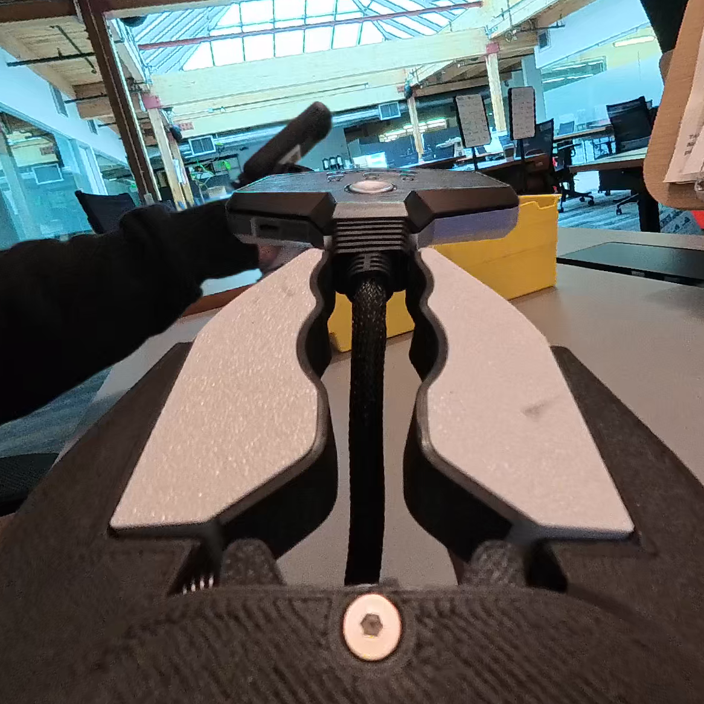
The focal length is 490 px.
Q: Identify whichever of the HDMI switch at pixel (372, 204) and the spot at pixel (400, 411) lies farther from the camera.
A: the spot at pixel (400, 411)
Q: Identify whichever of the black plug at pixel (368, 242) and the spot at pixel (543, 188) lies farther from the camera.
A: the spot at pixel (543, 188)
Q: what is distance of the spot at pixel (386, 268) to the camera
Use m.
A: 0.126 metres
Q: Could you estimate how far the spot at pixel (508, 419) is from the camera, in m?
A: 0.079 metres
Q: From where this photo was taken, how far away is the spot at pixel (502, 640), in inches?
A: 2.1 inches
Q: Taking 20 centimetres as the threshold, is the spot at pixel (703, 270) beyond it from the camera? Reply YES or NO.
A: YES
